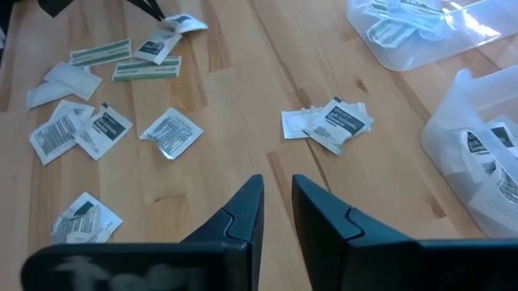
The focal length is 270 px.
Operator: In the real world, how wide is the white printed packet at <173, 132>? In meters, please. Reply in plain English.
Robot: My estimate is 0.044 meters.
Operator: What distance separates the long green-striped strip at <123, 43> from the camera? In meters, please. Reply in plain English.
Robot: Roughly 0.367 meters.
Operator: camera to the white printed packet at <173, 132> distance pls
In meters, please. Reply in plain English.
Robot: The white printed packet at <173, 132> sits about 0.293 meters away.
